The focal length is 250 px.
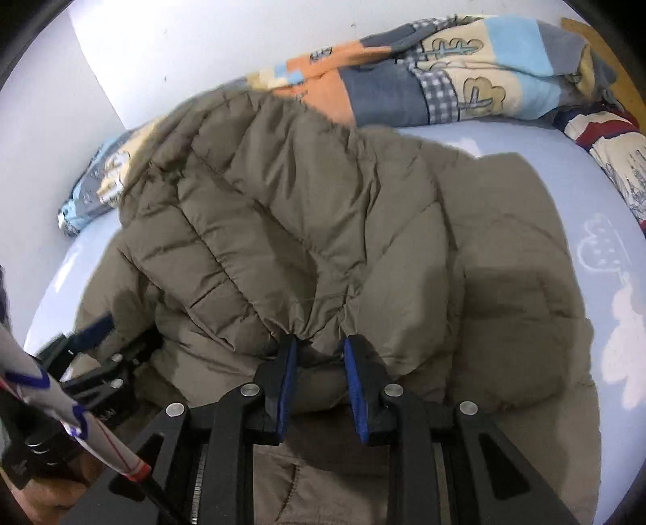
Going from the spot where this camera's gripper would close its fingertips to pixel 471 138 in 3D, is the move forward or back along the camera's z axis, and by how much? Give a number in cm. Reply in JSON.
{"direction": "forward", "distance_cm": 15.0}

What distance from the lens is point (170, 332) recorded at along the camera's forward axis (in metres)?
0.143

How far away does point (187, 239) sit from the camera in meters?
0.122

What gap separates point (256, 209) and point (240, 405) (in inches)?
4.01

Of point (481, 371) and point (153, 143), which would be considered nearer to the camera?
point (481, 371)

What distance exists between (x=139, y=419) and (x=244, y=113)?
0.233m

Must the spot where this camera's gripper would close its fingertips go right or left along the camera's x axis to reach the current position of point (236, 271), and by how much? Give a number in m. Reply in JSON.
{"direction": "left", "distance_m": 0.042}

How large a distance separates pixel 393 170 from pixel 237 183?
0.093 m

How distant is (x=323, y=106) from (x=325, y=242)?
1.017ft

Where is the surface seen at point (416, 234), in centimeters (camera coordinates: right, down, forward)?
(4.5, -2.0, 10.7)

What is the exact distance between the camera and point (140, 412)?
130 millimetres

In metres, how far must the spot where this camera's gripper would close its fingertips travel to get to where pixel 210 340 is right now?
0.063

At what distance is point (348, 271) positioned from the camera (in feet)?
0.425

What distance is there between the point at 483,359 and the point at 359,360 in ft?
0.217

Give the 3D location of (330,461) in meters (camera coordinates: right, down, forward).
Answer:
(0.005, 0.087, 0.095)

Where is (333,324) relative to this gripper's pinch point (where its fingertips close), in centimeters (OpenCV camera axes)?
(0.6, -1.4, -1.0)

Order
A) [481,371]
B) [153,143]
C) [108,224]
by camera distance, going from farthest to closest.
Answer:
[108,224] → [153,143] → [481,371]

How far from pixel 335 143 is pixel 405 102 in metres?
0.272

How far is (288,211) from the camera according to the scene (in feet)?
0.431

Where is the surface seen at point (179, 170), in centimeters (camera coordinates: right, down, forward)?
(-8.9, -6.9, 13.1)

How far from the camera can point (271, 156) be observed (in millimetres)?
131

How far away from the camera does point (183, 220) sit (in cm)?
12.3

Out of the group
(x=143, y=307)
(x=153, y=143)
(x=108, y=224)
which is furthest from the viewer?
(x=108, y=224)

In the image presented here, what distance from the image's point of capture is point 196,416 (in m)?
0.062

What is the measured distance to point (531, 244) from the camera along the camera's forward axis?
106mm

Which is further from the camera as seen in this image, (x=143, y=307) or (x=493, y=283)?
(x=143, y=307)

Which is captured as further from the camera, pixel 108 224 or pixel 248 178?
pixel 108 224
